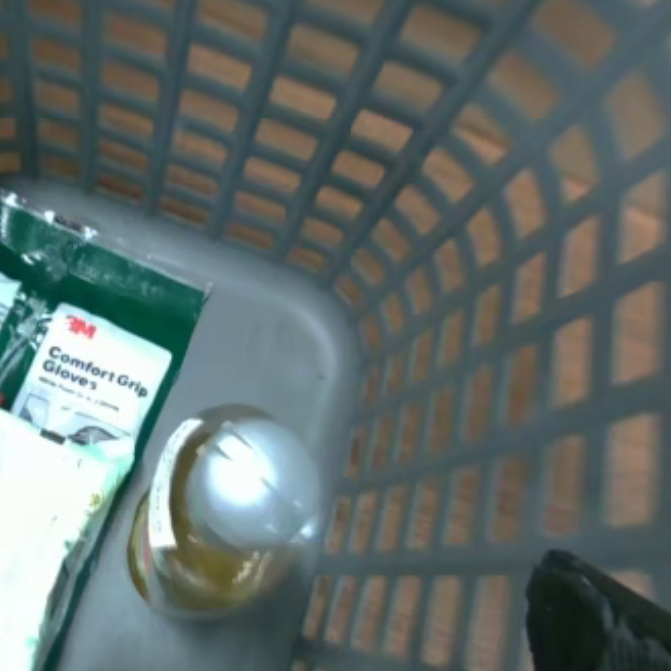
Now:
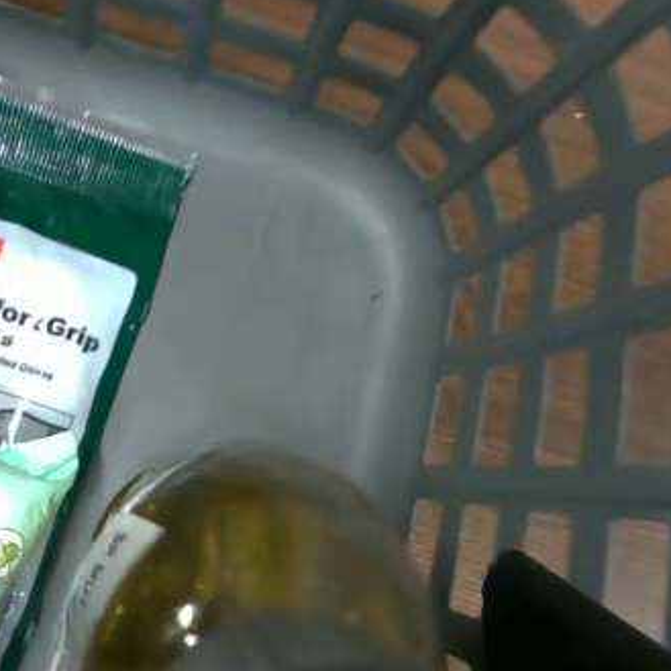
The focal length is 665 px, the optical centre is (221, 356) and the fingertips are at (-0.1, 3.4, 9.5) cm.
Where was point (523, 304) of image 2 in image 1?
[396, 379]
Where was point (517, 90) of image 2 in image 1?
[393, 261]
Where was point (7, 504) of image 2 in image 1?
[96, 472]
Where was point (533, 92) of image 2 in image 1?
[400, 263]
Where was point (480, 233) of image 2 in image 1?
[378, 339]
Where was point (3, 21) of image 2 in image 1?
[102, 200]
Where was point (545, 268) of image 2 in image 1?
[407, 359]
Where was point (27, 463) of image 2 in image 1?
[104, 455]
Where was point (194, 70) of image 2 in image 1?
[215, 235]
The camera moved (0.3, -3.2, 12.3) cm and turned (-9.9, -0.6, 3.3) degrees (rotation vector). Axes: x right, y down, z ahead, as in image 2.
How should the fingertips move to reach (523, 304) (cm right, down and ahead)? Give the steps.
In image 1: (396, 379)
Lens distortion: small
Without the rotation = (396, 379) rotated by (9.9, 0.6, -3.3) degrees = (403, 253)
Disparity in x = 403 - 523 = -120 px
Pixels from centre = 403 - 221 = 182 px
Depth = (focal length * move right - pixels from centre * move ahead) / disparity = (665 * 0.3 - 182 * 12.3) / (-120) = (199.5 - 2238.6) / (-120) = -2039.1 / (-120) = 17.0 cm
Right of the camera = (x - centre x) * depth / focal length = (523 - 221) * 17.0 / 665 = 7.7 cm
Down from the camera = (y - centre y) * depth / focal length = (304 - 356) * 17.0 / 665 = -1.3 cm
Offset = (right, down, depth) - fingertips = (7.7, -1.3, 17.0) - (-0.1, 3.4, 9.5) = (7.8, -4.7, 7.5) cm
Between the fingers? no
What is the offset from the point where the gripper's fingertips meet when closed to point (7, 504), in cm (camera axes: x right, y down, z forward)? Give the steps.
In image 1: (96, 472)
Lens distortion: small
Without the rotation = (96, 472) rotated by (9.9, 0.6, -3.3) degrees = (109, 363)
Disparity in y = 363 - 504 = -141 px
Pixels from centre = 363 - 356 = 7 px
Depth = (focal length * move down - pixels from centre * move ahead) / disparity = (665 * (-3.2) - 7 * 12.3) / (-141) = (-2128 - 86.1) / (-141) = -2214.1 / (-141) = 15.7 cm
Right of the camera = (x - centre x) * depth / focal length = (7 - 221) * 15.7 / 665 = -5.1 cm
Down from the camera = (y - centre y) * depth / focal length = (504 - 356) * 15.7 / 665 = 3.5 cm
Offset = (right, down, depth) - fingertips = (-5.1, 3.5, 15.7) - (-0.1, 3.4, 9.5) = (-5.0, 0.1, 6.2) cm
Between the fingers? no
